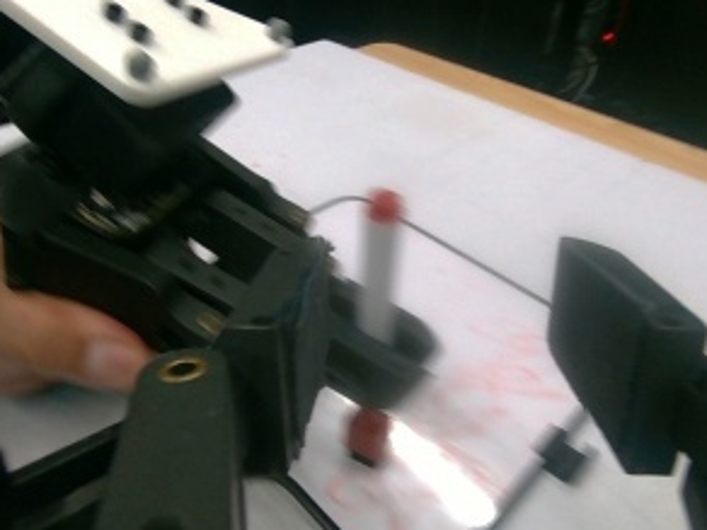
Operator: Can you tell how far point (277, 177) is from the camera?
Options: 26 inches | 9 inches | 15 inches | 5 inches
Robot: 15 inches
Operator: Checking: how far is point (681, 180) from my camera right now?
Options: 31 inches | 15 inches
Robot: 15 inches
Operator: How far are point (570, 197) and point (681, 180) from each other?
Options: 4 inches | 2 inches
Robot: 4 inches
